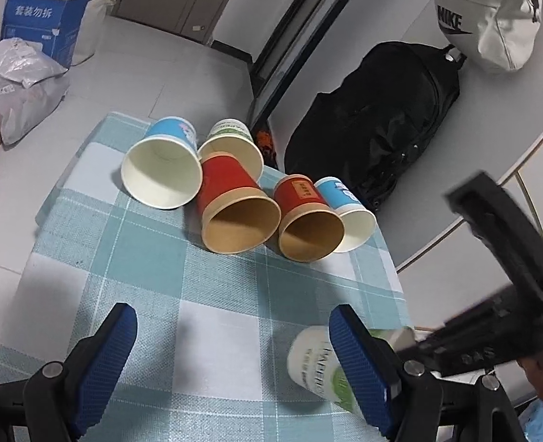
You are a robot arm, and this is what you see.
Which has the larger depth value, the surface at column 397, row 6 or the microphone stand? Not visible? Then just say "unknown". unknown
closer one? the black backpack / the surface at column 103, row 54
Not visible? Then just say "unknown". black backpack
